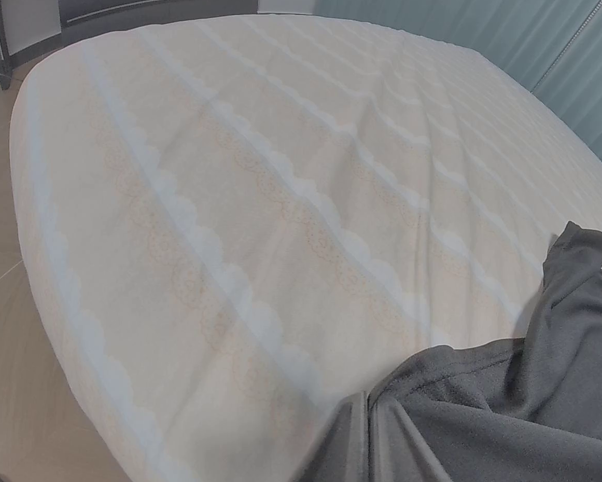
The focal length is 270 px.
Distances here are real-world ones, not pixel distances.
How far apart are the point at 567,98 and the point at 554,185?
1186 millimetres

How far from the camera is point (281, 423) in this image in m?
0.105

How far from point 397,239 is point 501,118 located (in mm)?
451

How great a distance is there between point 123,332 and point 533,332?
0.241 metres

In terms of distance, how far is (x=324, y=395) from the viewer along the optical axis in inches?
4.49

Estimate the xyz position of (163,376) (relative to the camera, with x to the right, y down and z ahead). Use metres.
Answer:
(-0.064, 0.058, 0.109)

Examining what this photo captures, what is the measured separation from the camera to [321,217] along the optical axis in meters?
0.172

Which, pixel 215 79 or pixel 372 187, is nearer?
pixel 372 187

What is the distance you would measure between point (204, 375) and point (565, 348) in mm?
251

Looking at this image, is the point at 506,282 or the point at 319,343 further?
the point at 506,282

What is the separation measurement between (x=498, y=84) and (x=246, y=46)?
0.736 metres

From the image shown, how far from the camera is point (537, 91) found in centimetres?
92.1

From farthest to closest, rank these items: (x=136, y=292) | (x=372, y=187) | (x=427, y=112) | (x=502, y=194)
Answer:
(x=427, y=112) > (x=502, y=194) > (x=372, y=187) > (x=136, y=292)

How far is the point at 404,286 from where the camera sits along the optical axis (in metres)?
0.155

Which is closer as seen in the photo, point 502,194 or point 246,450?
point 246,450

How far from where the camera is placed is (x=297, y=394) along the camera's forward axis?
0.113 m

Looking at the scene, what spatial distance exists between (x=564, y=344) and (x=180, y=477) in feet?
0.869

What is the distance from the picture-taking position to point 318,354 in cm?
12.5

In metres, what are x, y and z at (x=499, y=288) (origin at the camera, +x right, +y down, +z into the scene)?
(0.149, 0.035, 0.166)

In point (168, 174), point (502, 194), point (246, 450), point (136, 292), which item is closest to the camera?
point (246, 450)

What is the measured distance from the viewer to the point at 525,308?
0.524 feet

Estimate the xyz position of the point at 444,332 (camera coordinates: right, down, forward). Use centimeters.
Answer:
(8.5, 5.5, 14.0)

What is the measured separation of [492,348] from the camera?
13.4 centimetres
